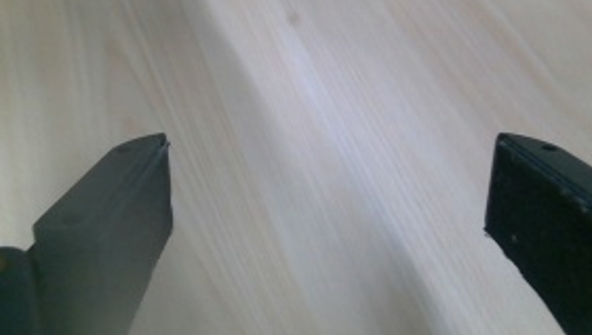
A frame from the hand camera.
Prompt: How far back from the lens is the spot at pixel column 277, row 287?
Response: 15.9 cm.

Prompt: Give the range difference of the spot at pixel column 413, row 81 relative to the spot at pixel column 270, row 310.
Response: 2.6 cm.

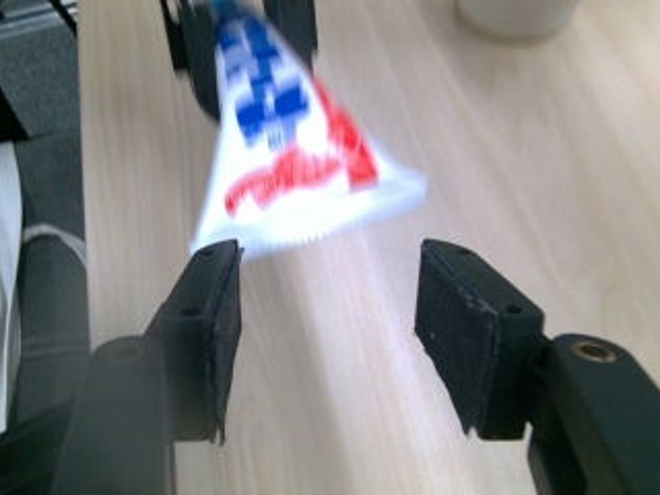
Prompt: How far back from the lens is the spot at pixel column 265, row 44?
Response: 13.1 cm.

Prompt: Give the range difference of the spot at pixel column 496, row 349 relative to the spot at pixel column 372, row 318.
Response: -14.6 cm.

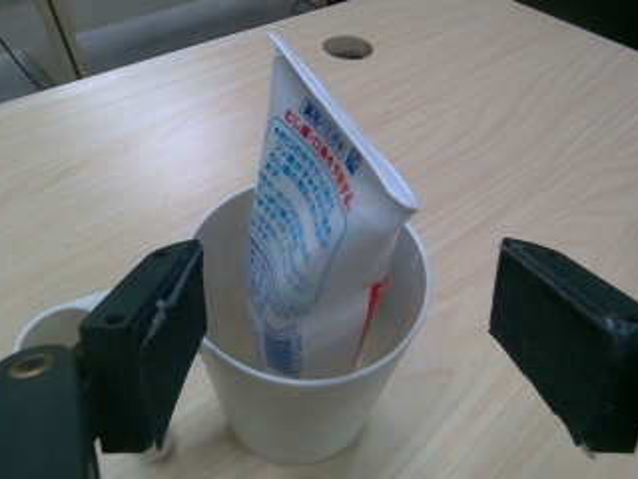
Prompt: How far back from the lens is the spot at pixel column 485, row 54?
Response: 42.7 cm.

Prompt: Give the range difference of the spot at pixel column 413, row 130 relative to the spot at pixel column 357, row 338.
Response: 21.2 cm.

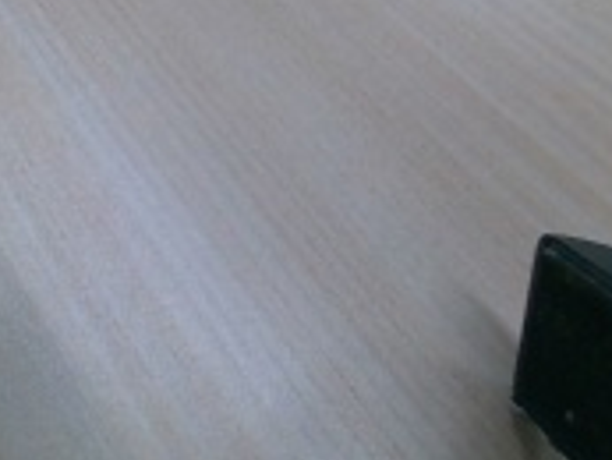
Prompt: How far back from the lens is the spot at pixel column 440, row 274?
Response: 11.7 cm.

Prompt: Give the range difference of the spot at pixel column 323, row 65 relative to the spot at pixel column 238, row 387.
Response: 3.0 cm.

